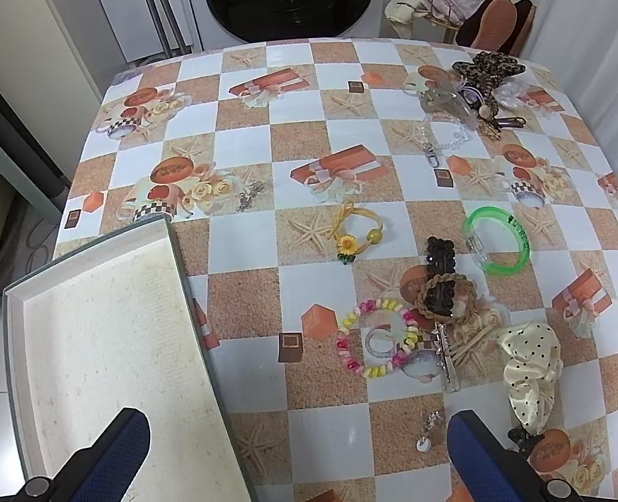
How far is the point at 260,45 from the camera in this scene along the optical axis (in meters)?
0.494

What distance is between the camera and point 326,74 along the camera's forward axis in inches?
17.89

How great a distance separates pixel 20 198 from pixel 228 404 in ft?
4.636

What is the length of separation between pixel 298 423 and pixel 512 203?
0.328m

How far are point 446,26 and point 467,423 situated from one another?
39.53 inches

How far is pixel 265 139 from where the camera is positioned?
39.9 centimetres

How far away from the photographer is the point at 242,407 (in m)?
0.266

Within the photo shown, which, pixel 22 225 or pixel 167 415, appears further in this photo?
pixel 22 225

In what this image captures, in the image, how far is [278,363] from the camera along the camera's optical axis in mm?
283

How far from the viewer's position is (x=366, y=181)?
1.211 feet

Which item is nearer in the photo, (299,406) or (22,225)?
(299,406)

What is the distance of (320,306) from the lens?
1.004 feet

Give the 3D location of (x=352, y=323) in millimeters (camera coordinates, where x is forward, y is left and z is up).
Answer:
(299, -38, -62)

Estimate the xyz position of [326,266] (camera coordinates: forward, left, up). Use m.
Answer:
(0.323, -0.016, -0.014)

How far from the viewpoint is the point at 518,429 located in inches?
9.83

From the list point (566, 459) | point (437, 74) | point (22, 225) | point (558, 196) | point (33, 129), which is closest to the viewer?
point (566, 459)

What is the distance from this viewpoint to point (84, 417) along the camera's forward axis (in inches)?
9.87

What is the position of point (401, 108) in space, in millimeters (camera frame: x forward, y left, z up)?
(426, -118, 187)

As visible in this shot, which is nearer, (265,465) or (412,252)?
(265,465)

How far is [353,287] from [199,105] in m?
0.317

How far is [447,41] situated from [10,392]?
1243 millimetres

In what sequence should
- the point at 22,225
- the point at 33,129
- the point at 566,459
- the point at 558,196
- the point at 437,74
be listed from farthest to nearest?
the point at 22,225 > the point at 33,129 > the point at 437,74 > the point at 558,196 > the point at 566,459

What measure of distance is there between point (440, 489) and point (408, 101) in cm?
44.4
